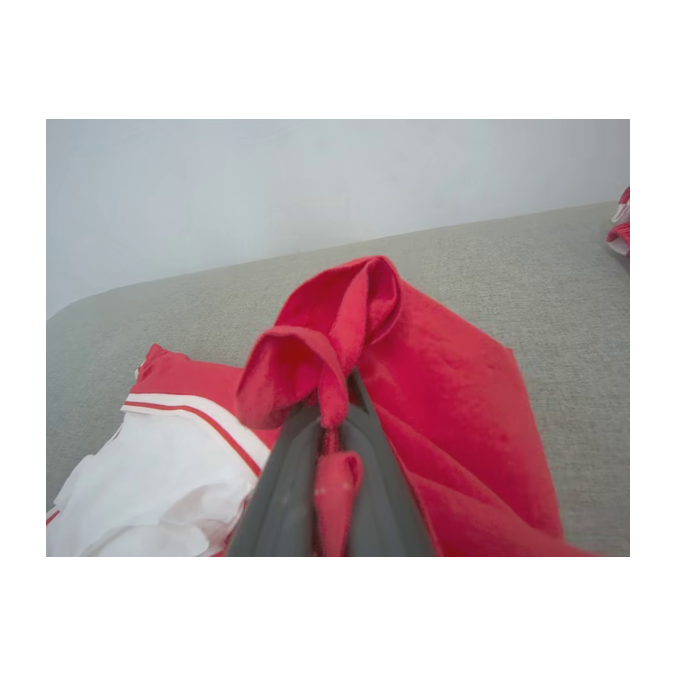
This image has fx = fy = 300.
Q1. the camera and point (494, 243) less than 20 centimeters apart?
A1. No.

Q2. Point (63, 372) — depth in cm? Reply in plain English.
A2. It's 35.0 centimeters away.

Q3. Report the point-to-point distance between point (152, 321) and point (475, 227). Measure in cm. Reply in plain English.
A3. I get 40.4 centimeters.

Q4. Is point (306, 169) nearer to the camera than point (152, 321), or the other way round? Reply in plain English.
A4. Point (152, 321) is in front.

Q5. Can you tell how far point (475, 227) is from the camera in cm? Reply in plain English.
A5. About 34.4 centimeters from the camera.

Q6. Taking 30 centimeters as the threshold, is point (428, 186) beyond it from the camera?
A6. Yes.

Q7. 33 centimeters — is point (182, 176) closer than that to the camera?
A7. No.

